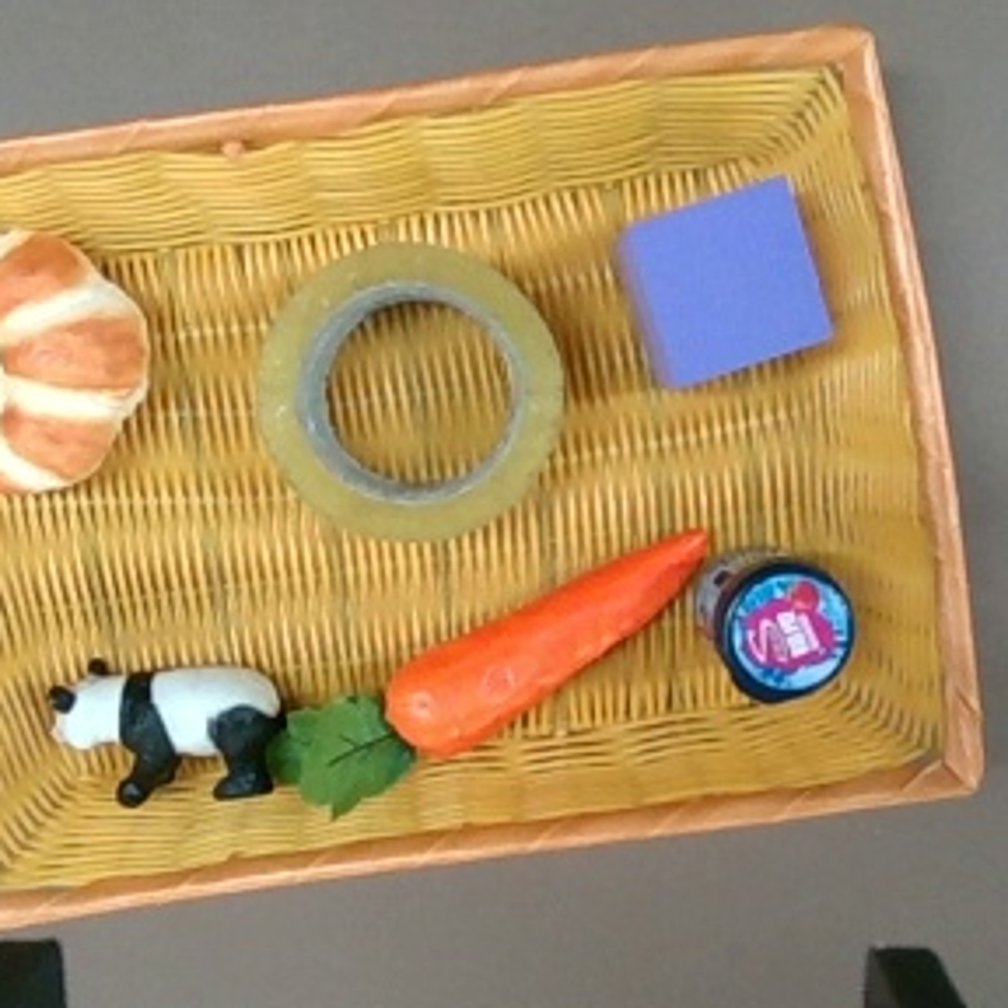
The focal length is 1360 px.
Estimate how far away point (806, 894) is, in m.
0.570
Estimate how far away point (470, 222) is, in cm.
54.3
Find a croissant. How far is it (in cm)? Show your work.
Pixel: (61, 327)
Endpoints: (23, 232), (60, 489)
Span in the image = √((60 - 23)² + (489 - 232)²) = 260 px
Real span ≈ 9.6 cm
Distance from the camera = focal length × real span / span in the image = 1360 × 9.6 / 260 = 50.2 cm
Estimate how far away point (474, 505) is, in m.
0.510
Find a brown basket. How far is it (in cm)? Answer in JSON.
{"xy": [183, 554], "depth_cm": 55.0}
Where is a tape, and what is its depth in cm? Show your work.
Pixel: (393, 274)
Endpoints: (260, 392), (561, 392)
Span in the image = 561 - 260 = 301 px
Real span ≈ 11.0 cm
Distance from the camera = focal length × real span / span in the image = 1360 × 11.0 / 301 = 49.7 cm
